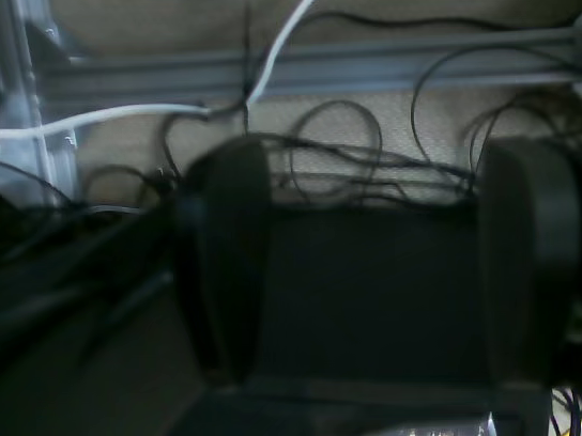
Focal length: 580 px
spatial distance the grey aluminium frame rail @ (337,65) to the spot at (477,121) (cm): 19.7
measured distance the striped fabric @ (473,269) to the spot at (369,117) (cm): striped fabric not visible
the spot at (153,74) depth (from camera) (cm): 83.0
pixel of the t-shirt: not in this picture
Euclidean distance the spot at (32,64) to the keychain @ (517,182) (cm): not found
